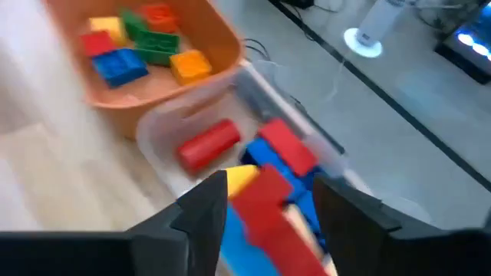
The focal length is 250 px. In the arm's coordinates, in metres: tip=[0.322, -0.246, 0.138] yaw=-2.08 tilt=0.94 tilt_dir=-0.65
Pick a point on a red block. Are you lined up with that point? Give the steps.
Red block: at (264, 201)
Going straight down, the gripper lands at: (239, 226)
Offset right in the image ≈ 0.018 m
Offset up in the image ≈ 0.019 m
Image right, in the arm's axes = (cos(yaw), sin(yaw)) = (cos(-2.08), sin(-2.08)) = (-0.487, -0.873)
Image up, in the arm's axes = (-sin(yaw), cos(yaw)) = (0.873, -0.487)
Move = offset right × image right + offset up × image up = 0.018 × (-0.487, -0.873) + 0.019 × (0.873, -0.487) = (0.008, -0.025) m
Target = tip + move = (0.322, -0.246) + (0.008, -0.025) = (0.330, -0.271) m
Length of the move = √(0.008² + (-0.025)²) = 0.026 m
Lined up (within 0.02 m)? 0.026 ≥ 0.02, so no
